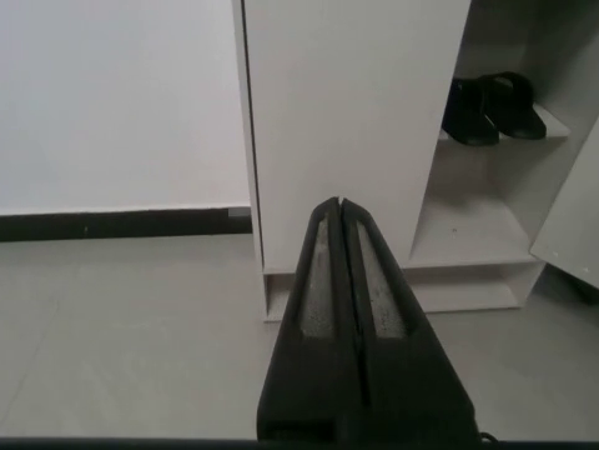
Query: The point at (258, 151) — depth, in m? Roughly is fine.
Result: That's 0.54 meters.
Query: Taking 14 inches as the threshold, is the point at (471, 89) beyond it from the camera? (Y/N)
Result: Y
